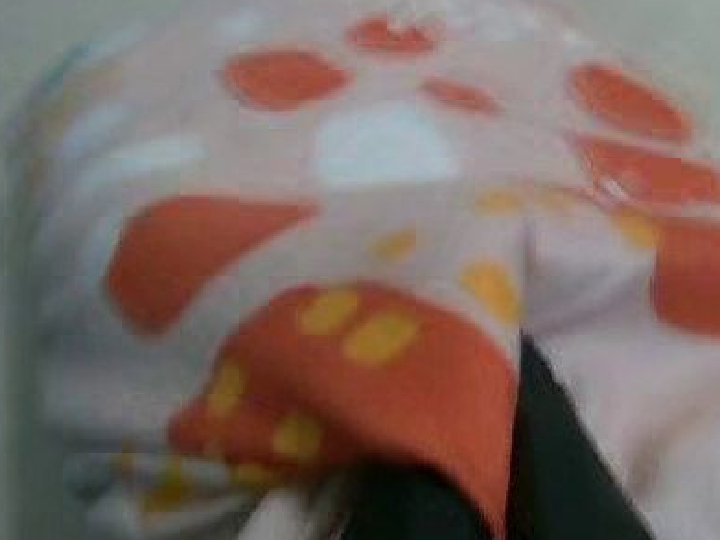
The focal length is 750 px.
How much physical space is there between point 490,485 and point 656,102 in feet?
0.612

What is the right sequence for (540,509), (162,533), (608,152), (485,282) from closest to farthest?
(540,509), (485,282), (162,533), (608,152)

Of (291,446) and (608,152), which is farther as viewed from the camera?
(608,152)

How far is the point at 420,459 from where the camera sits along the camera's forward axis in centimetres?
6.8

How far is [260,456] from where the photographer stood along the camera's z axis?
0.100 m

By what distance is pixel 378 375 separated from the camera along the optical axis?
0.077 m

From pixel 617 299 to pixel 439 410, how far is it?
0.197 ft

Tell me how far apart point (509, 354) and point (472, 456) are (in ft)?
0.041

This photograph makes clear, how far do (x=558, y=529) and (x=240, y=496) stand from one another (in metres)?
0.053

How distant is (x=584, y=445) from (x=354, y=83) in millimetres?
143

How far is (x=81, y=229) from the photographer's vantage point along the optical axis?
0.156m

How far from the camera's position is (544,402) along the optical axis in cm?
7.2

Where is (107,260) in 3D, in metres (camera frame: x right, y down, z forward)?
(-0.047, -0.002, 0.144)

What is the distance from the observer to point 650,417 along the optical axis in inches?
4.59

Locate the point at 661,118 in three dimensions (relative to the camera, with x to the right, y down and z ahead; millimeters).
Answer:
(88, -44, 212)

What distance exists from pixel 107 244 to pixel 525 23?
0.522 ft

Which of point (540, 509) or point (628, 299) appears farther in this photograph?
point (628, 299)

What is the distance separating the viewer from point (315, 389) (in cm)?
8.2

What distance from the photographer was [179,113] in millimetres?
190

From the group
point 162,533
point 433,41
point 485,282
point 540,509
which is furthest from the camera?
point 433,41

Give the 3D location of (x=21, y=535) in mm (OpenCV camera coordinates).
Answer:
(-177, 139, 414)

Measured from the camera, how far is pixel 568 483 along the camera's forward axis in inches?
2.58

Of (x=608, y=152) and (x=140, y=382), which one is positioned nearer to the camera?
(x=140, y=382)
